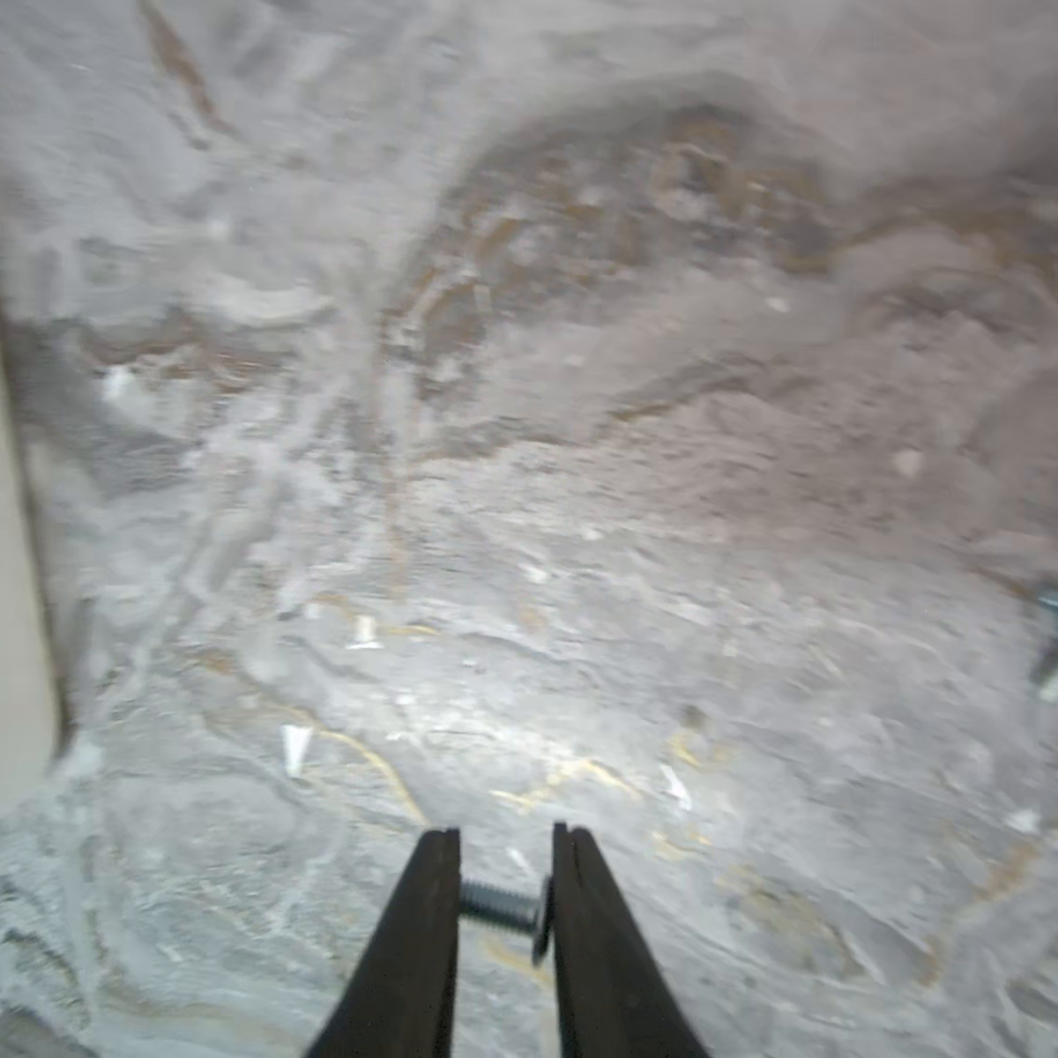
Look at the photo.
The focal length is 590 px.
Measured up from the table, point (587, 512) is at 0 cm.
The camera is 16 cm above the table.
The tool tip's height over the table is 8 cm.
